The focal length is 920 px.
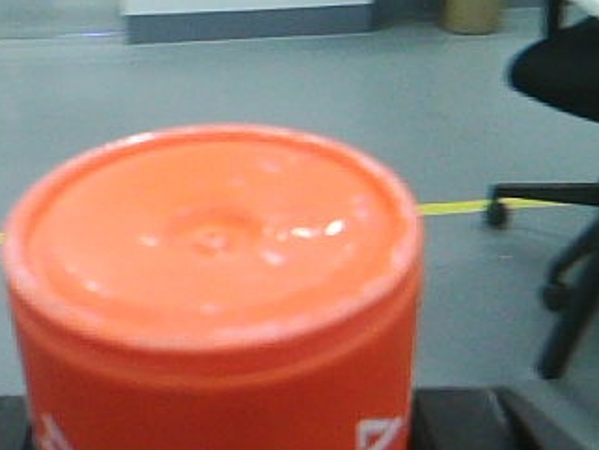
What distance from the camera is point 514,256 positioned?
7.038 feet

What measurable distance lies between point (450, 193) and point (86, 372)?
2369mm

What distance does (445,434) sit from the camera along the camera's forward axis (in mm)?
98

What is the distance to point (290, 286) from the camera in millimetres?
84

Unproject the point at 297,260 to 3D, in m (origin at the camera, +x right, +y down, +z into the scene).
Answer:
(0.000, 0.003, 0.087)

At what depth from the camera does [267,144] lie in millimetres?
105

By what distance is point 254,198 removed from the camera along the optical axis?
9.6cm

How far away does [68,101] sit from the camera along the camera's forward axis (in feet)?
9.437

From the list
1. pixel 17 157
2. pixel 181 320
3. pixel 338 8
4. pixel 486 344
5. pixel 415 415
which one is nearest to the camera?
pixel 181 320

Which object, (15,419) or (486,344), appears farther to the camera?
(486,344)

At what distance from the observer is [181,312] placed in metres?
0.080

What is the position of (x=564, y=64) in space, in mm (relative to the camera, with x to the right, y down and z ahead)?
(526, -322, 1904)

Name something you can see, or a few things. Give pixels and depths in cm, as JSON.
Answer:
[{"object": "orange capacitor", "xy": [209, 325], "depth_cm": 7.9}]

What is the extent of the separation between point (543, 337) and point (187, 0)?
6.629 feet

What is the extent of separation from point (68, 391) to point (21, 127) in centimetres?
274.2

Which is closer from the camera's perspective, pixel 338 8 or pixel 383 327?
pixel 383 327

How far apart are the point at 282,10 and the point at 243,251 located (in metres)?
3.471

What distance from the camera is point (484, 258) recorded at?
213.2cm
